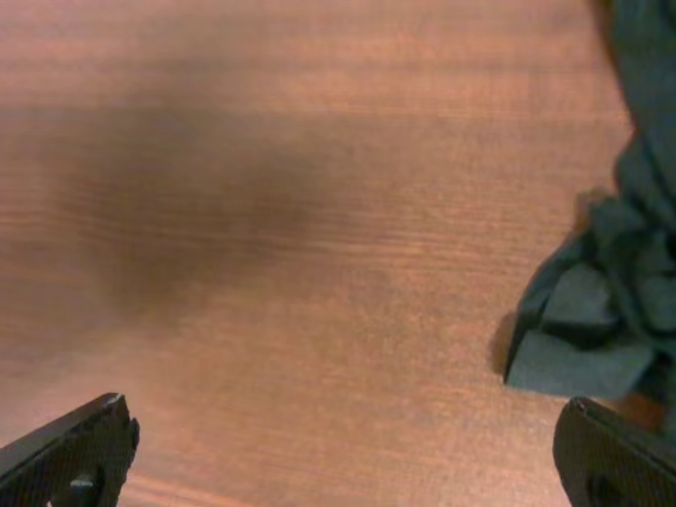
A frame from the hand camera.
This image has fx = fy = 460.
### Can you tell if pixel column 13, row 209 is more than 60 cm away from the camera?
no

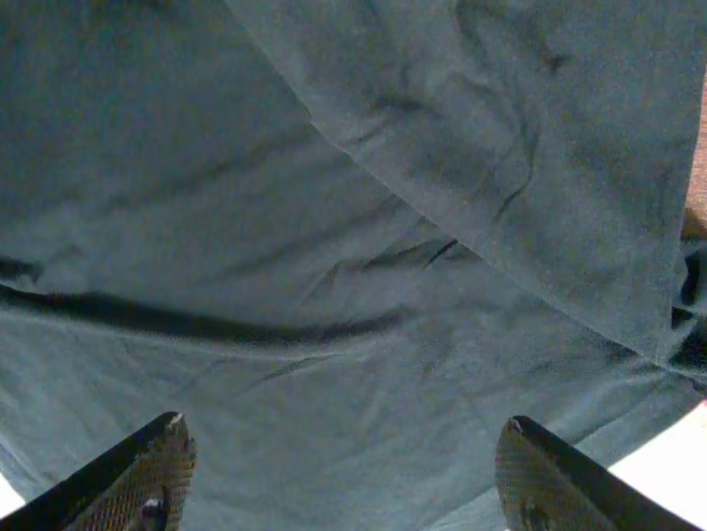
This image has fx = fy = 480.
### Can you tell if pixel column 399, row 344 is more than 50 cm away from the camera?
no

